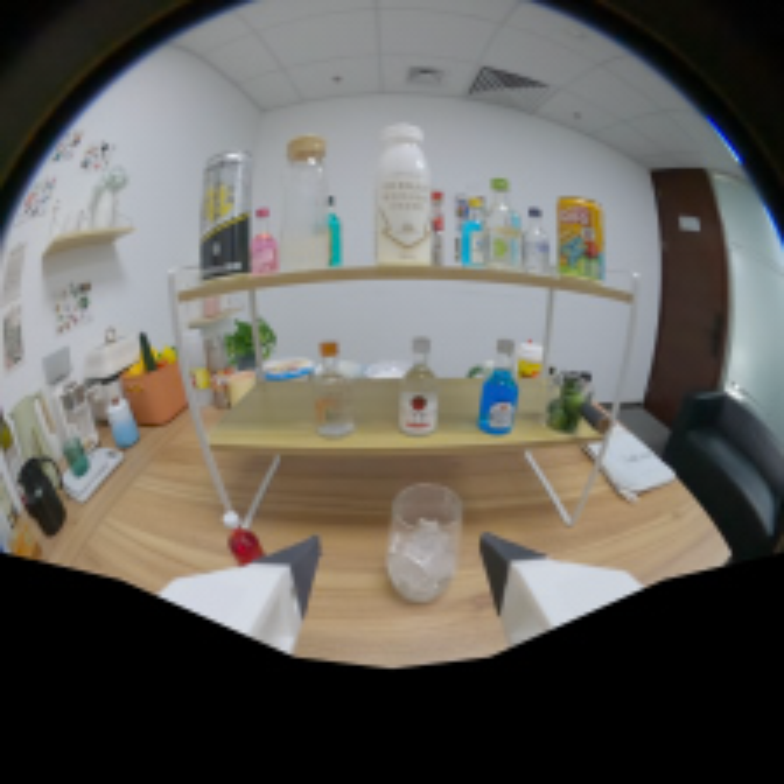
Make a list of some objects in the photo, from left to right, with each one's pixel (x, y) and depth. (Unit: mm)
orange planter box: [155, 397], 604 mm
black beverage can: [225, 218], 220 mm
small pink bottle: [264, 246], 335 mm
two-tier wooden shelf rack: [274, 418], 357 mm
glass jar with lid: [306, 190], 221 mm
clear glass liquor bottle: [330, 390], 293 mm
white bottle: [404, 176], 213 mm
clear glass liquor bottle: [418, 390], 295 mm
clear glass with ice: [425, 516], 297 mm
blue liquor bottle: [498, 411], 301 mm
clear glass liquor bottle: [502, 232], 235 mm
white bottle: [537, 243], 323 mm
yellow beverage can: [579, 222], 221 mm

